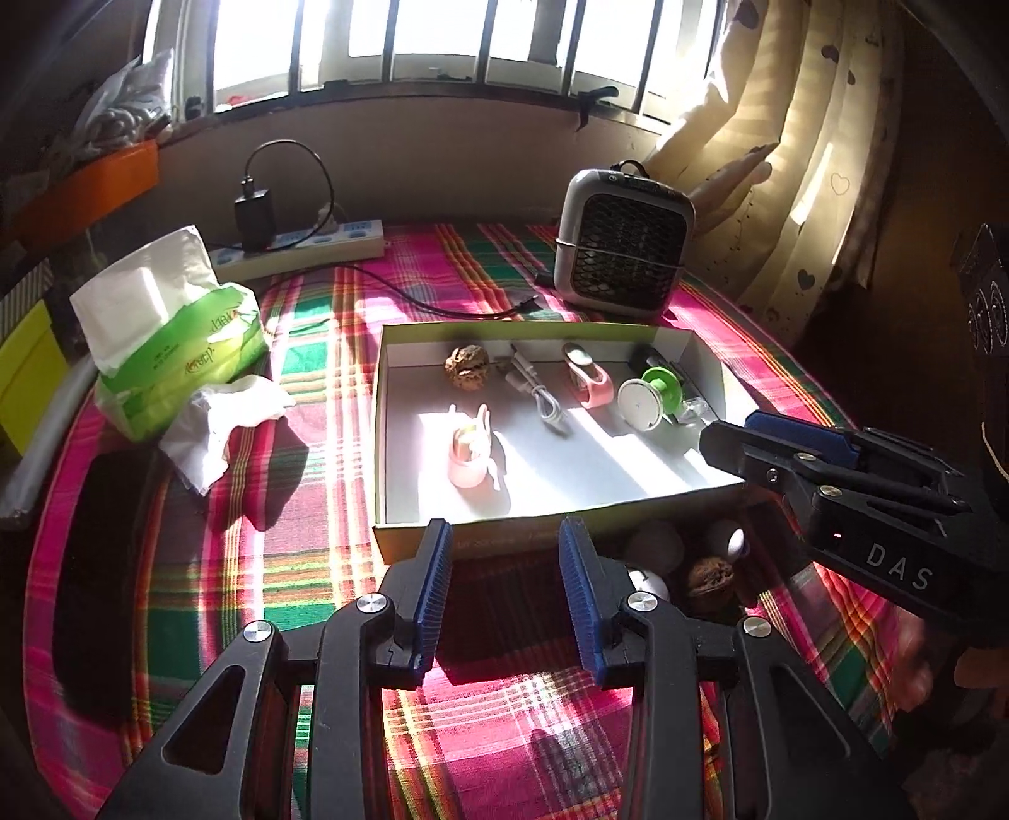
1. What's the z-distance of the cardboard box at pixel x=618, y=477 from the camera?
21.4 cm.
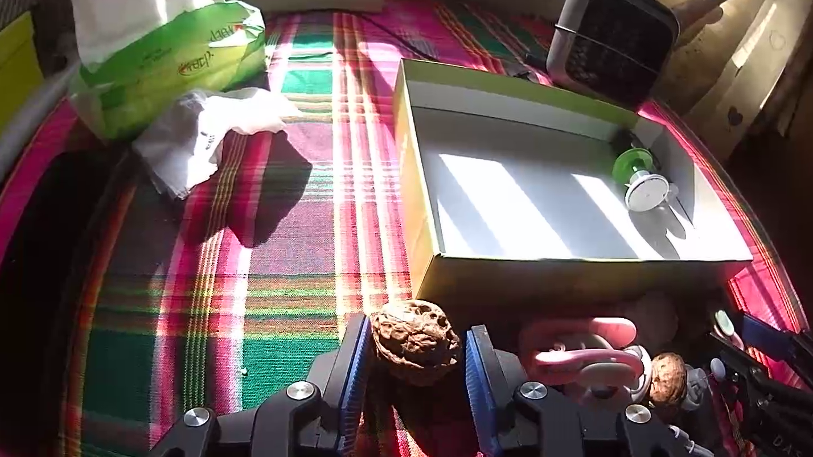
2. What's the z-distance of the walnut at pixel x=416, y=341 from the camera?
10.5 cm.
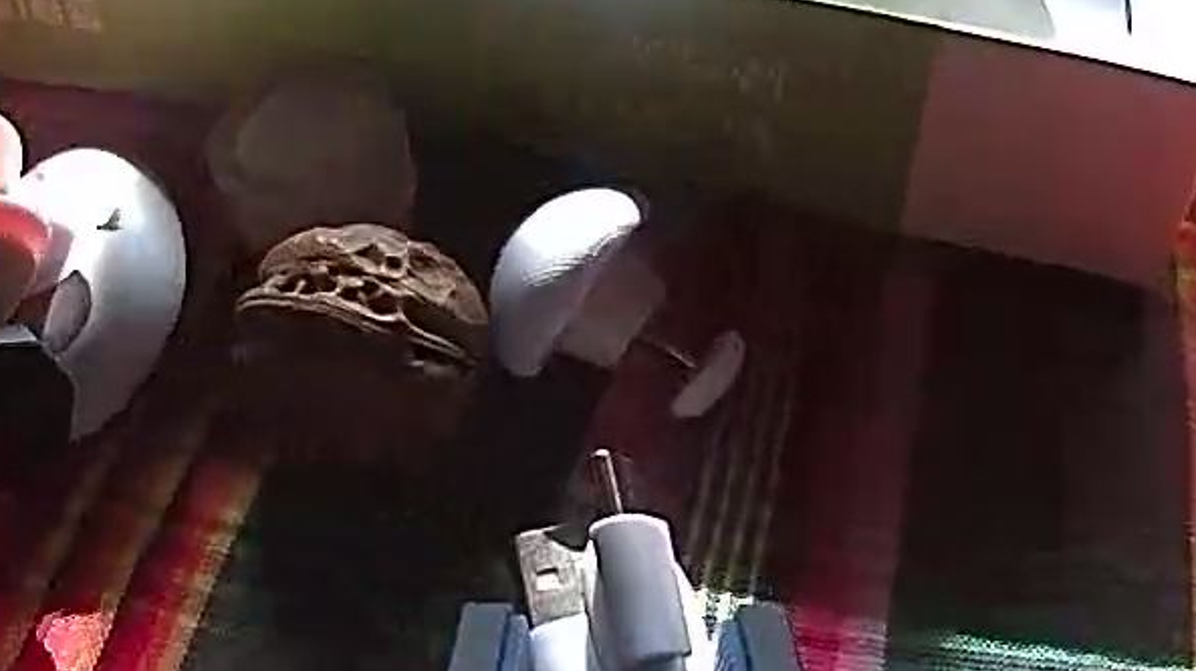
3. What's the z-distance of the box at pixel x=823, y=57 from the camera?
14.4 cm.
